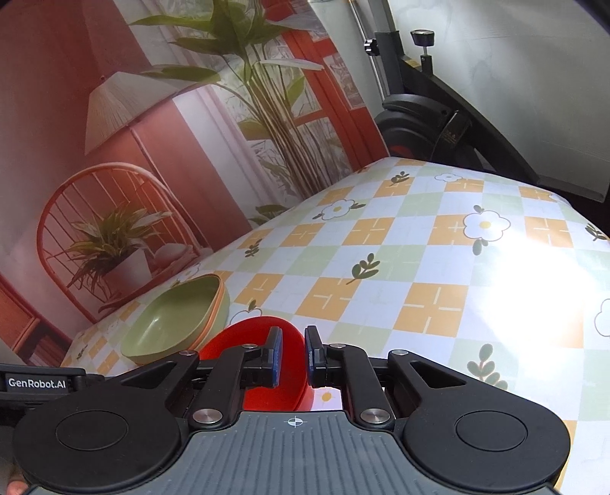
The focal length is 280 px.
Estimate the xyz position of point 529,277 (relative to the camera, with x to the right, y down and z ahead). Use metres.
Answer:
(0.209, 0.010, 0.186)

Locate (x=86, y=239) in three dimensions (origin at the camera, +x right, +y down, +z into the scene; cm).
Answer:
(-50.0, -6.3, 56.3)

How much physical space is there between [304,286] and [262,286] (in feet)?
0.23

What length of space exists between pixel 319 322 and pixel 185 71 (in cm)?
57.3

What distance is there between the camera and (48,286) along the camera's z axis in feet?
1.84

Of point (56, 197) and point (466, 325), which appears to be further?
point (56, 197)

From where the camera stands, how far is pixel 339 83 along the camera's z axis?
1.863ft

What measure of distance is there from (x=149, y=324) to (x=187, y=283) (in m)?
0.09

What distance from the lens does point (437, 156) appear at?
1.909 ft

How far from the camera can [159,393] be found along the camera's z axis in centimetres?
6.2

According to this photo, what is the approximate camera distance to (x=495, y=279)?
20.6 centimetres

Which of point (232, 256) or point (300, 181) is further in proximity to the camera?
point (300, 181)

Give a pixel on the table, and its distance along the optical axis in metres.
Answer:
[419,267], 0.266 metres

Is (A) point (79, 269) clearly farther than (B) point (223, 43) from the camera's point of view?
Yes

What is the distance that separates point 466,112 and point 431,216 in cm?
36.9

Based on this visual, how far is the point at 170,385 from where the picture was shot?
68 millimetres

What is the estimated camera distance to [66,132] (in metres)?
0.43

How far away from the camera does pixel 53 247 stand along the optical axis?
526 millimetres
